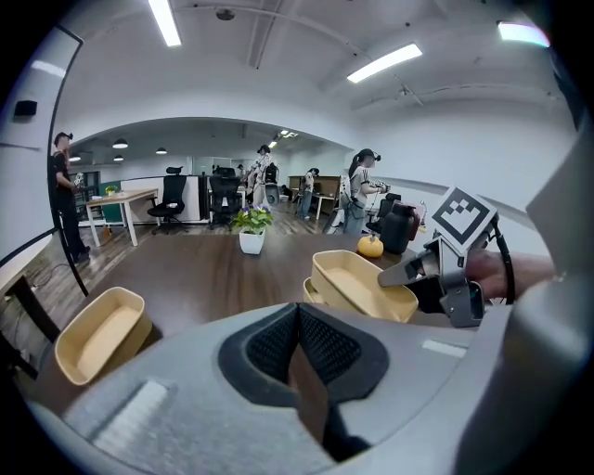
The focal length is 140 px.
What's the depth of pixel x=259, y=291 in this frame? -> 0.28m.
Need depth of the spot at x=357, y=284 from the camera. -> 0.25m.
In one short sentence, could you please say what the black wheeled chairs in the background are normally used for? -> They are normally used for sitting on, such as while working at a desk.
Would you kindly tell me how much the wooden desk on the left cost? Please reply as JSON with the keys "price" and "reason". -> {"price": null, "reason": "The photo can't show what the desk cost."}
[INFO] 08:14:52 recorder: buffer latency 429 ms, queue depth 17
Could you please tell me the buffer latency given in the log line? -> It is 429 ms.
Find the real distance, not the image one, between the spot at x=357, y=284 and pixel x=355, y=148. -> 3.92m.
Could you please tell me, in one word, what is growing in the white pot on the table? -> Plant
